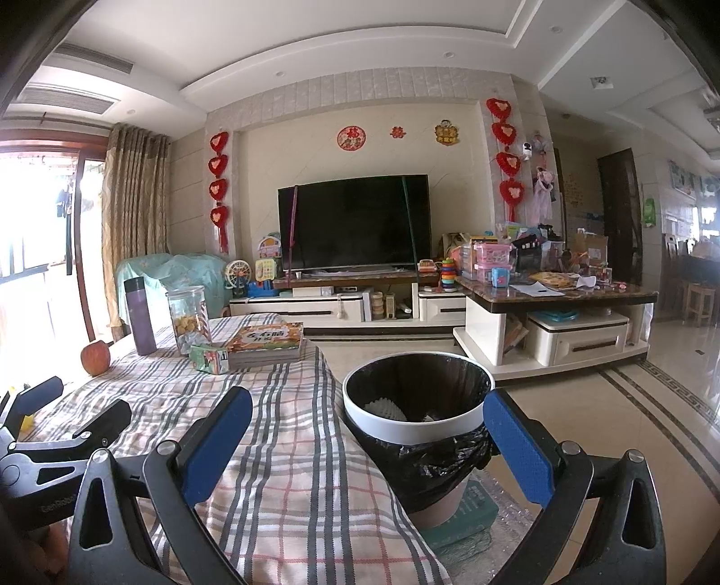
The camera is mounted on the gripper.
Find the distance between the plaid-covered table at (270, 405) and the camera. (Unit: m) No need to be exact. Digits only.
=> 0.3
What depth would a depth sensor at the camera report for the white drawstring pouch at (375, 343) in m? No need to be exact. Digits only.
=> Not visible
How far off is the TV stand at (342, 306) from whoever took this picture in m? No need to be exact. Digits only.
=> 2.0
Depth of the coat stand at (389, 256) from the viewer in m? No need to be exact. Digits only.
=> Not found
